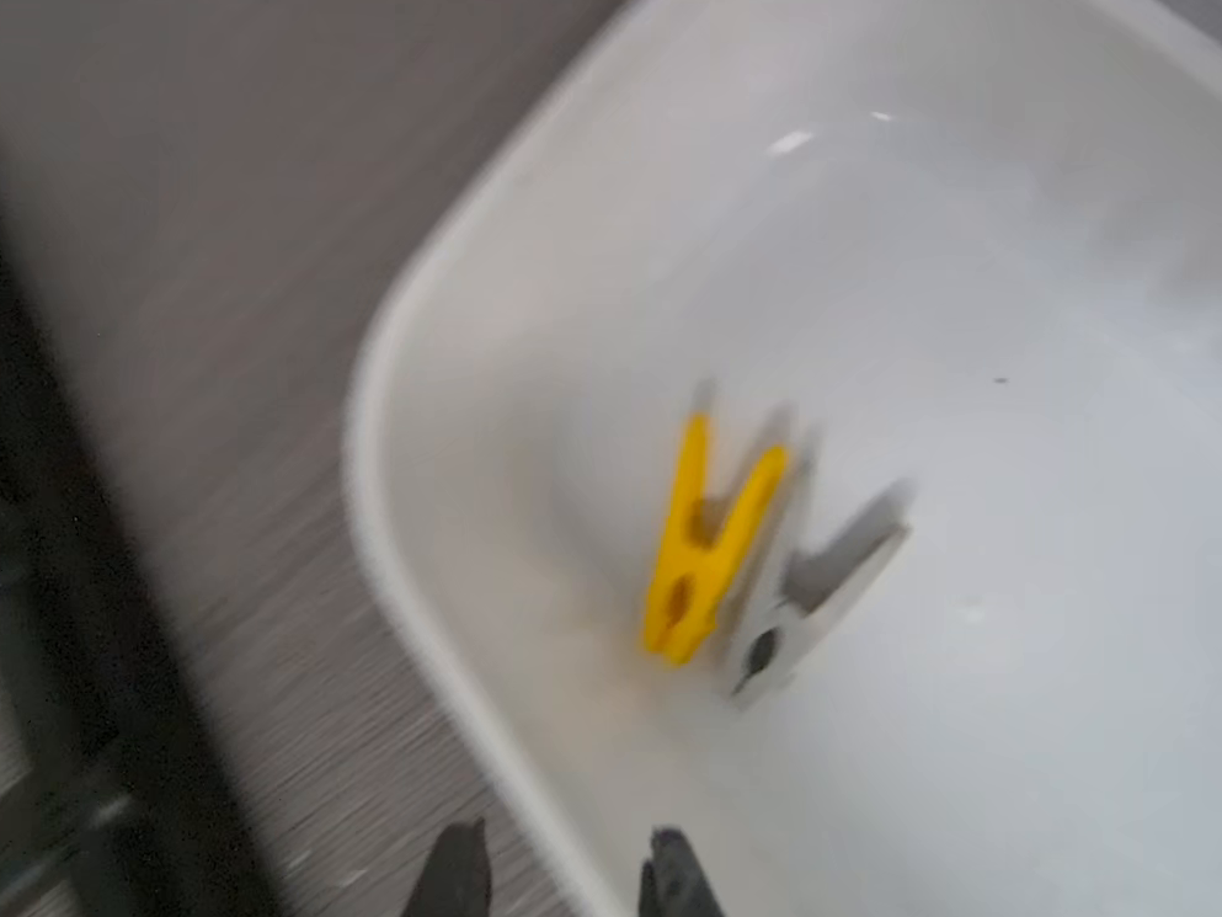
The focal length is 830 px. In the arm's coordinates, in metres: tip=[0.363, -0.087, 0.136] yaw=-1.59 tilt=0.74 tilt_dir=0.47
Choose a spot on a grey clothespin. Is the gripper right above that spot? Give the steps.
Grey clothespin: pixel (832, 618)
Where the gripper would land: (779, 704)
Offset right in the image ≈ 0.013 m
Offset up in the image ≈ 0.019 m
Image right, in the arm's axes = (cos(yaw), sin(yaw)) = (cos(-1.59), sin(-1.59)) = (-0.019, -1.000)
Image up, in the arm's axes = (-sin(yaw), cos(yaw)) = (1.000, -0.019)
Move = offset right × image right + offset up × image up = 0.013 × (-0.019, -1.000) + 0.019 × (1.000, -0.019) = (0.019, -0.013) m
New position = tip + move = (0.363, -0.087) + (0.019, -0.013) = (0.382, -0.100) m
Length of the move = √(0.019² + (-0.013)²) = 0.023 m
Lined up (within 0.02 m)? 0.023 ≥ 0.02, so no
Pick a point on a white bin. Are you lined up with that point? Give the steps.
White bin: pixel (1114, 443)
Where the gripper would land: (779, 704)
Offset right in the image ≈ 0.073 m
Offset up in the image ≈ 0.055 m
Image right, in the arm's axes = (cos(yaw), sin(yaw)) = (cos(-1.59), sin(-1.59)) = (-0.019, -1.000)
Image up, in the arm's axes = (-sin(yaw), cos(yaw)) = (1.000, -0.019)
Move = offset right × image right + offset up × image up = 0.073 × (-0.019, -1.000) + 0.055 × (1.000, -0.019) = (0.054, -0.074) m
New position = tip + move = (0.363, -0.087) + (0.054, -0.074) = (0.417, -0.161) m
Length of the move = √(0.054² + (-0.074)²) = 0.092 m
Lined up (within 0.02 m)? 0.092 ≥ 0.02, so no
